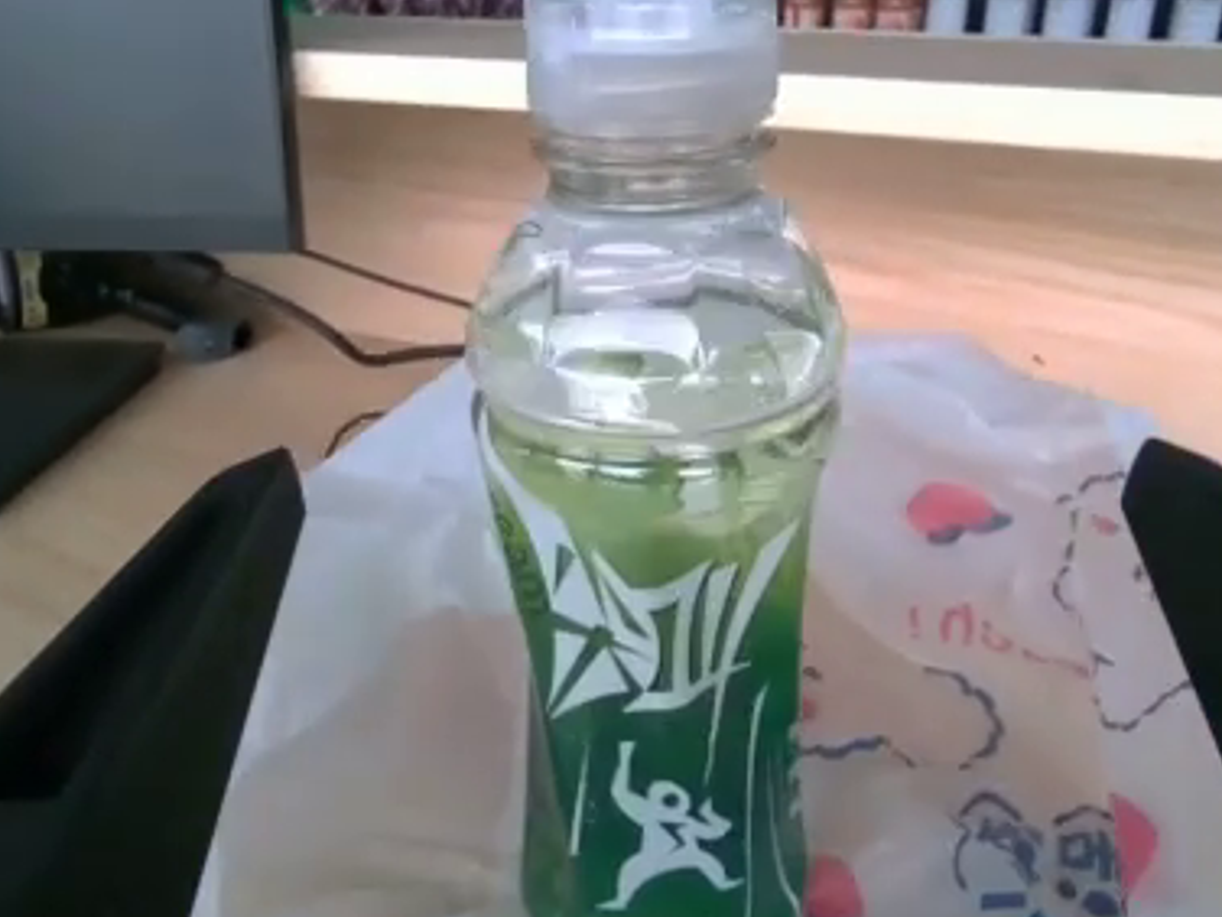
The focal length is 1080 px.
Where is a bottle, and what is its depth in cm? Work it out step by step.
Position in the image: (654, 508)
Edges: (483, 459), (817, 485)
Apparent span = √((817 − 483)² + (485 − 459)²) = 335 px
Real span ≈ 6.3 cm
Depth = focal length × real span / apparent span = 1080 × 6.3 / 335 = 20.3 cm
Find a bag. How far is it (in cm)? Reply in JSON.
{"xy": [1005, 752], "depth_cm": 34.0}
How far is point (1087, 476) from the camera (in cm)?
30.1
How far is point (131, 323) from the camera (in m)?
0.715
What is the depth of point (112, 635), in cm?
9.0
